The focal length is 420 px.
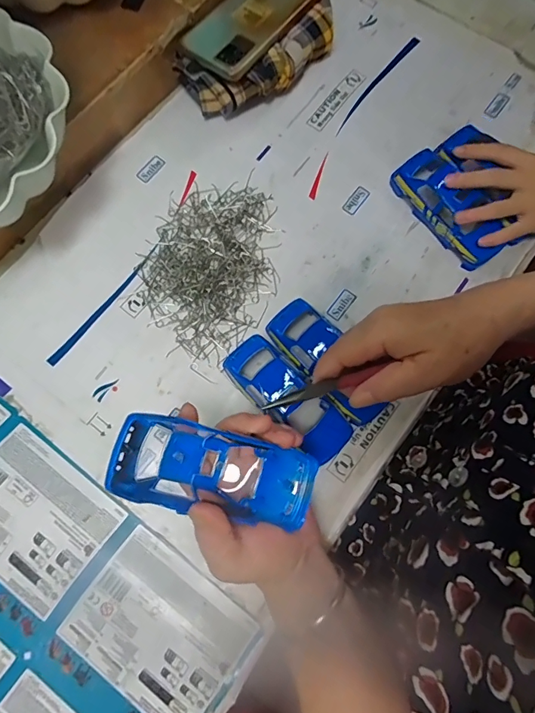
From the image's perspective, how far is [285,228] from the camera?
0.435 meters

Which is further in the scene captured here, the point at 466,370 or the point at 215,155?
the point at 215,155

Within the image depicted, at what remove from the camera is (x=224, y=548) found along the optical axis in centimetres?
24.3

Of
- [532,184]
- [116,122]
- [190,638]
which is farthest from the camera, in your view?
[116,122]

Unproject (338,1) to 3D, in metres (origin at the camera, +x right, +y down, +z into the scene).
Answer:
(0.084, -0.422, 0.500)

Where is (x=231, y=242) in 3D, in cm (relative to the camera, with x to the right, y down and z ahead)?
(-3.6, -11.5, 42.7)

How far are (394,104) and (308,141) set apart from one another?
0.356ft

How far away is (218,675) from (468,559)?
0.233m

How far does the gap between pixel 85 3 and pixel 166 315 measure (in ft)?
1.059

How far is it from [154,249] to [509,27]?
1.642 feet

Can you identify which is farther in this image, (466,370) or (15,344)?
(15,344)

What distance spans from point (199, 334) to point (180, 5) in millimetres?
335

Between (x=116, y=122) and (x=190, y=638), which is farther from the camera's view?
(x=116, y=122)

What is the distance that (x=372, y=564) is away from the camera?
0.412 m

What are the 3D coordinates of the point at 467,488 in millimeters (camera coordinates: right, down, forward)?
(123, 81, 259)

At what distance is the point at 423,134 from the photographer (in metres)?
0.463

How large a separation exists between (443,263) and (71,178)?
396mm

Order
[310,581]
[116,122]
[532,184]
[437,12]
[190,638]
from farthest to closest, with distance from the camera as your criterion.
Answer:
1. [437,12]
2. [116,122]
3. [532,184]
4. [190,638]
5. [310,581]

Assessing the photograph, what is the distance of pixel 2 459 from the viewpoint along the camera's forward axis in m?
0.378

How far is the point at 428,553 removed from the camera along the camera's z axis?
26.2 centimetres

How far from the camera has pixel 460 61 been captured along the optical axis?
1.625 ft

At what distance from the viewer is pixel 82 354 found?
407 millimetres

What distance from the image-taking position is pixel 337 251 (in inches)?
16.90
